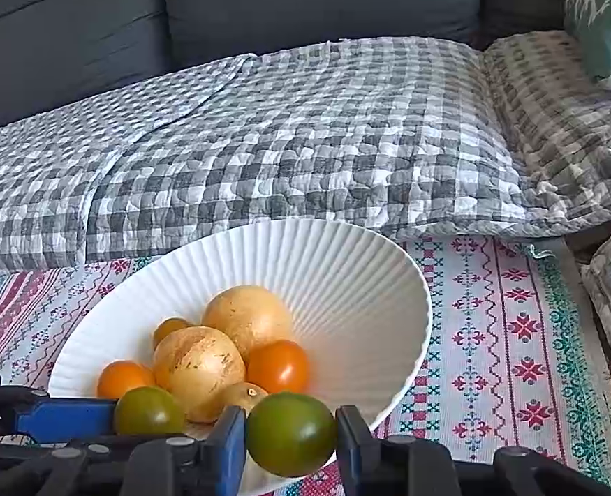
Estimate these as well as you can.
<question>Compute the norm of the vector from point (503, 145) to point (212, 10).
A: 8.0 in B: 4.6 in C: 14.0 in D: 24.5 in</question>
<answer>D: 24.5 in</answer>
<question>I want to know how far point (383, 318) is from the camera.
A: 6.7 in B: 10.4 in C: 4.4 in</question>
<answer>B: 10.4 in</answer>
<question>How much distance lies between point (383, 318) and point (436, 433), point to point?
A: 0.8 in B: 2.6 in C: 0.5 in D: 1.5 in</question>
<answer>B: 2.6 in</answer>
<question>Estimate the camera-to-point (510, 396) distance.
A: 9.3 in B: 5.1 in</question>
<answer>A: 9.3 in</answer>
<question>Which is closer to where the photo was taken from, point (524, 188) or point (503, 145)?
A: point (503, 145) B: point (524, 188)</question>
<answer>B: point (524, 188)</answer>
